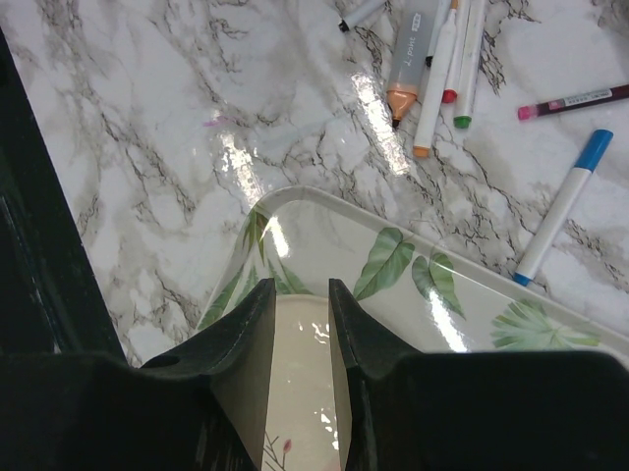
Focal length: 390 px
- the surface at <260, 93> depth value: 0.319m
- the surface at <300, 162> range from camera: 0.315m
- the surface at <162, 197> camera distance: 0.338m
